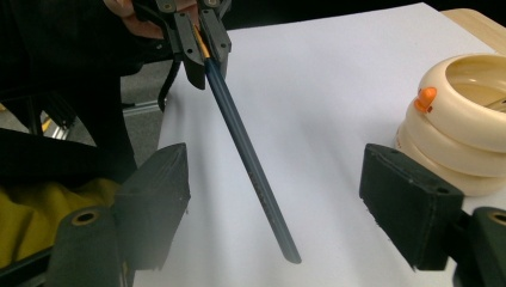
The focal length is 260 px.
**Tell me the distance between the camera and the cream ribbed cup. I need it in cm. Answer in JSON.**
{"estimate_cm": 19.8}

